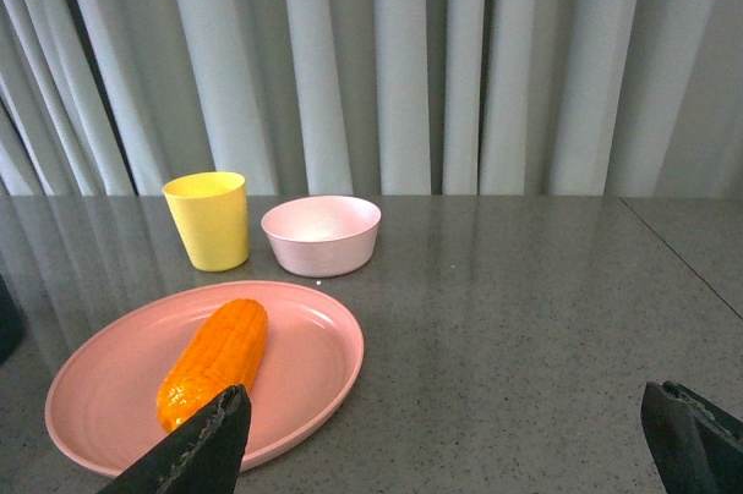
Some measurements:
end effector centering move for the plate at 102,409:
left by 8 inches, down by 6 inches
sideways alignment to the yellow cup at 208,201:
left by 7 inches
distance camera to the corn at 224,353:
12 inches
fingertip approach distance the plate at 102,409:
6 inches
